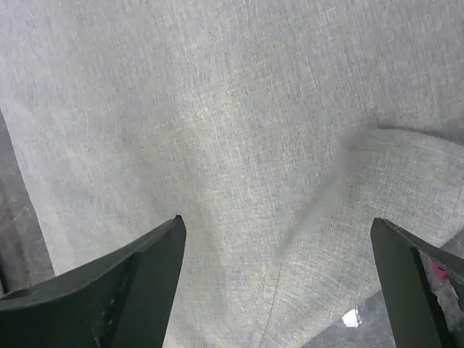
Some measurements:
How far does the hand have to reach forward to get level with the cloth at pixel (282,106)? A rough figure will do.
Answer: 12 cm
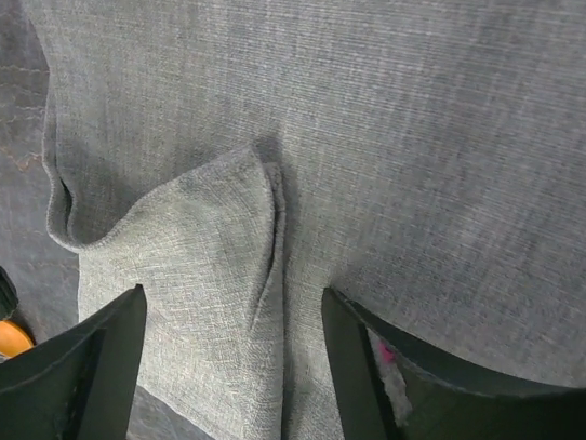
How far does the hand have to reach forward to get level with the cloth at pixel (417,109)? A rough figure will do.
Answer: 2 cm
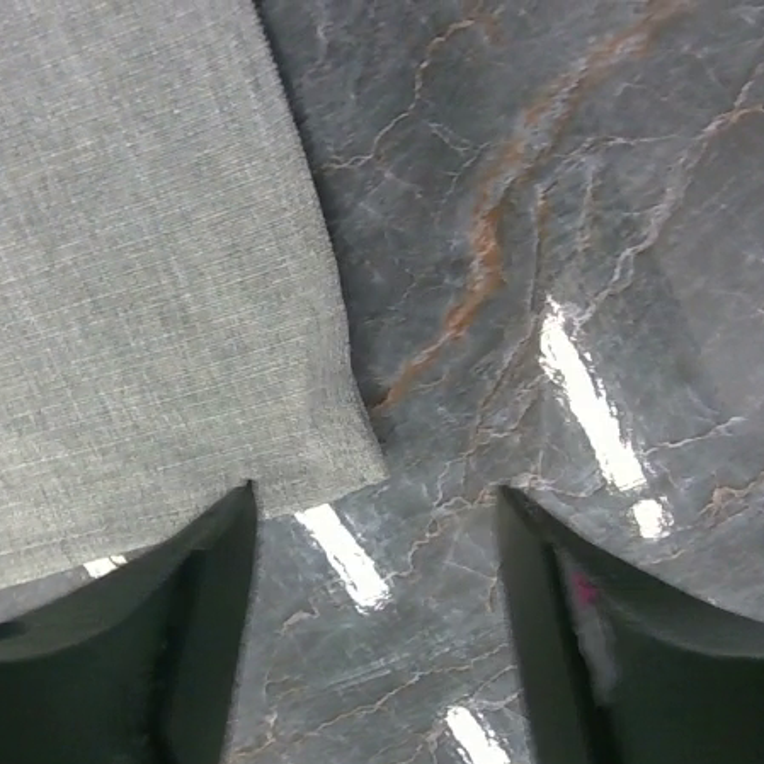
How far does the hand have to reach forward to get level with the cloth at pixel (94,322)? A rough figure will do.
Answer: 6 cm
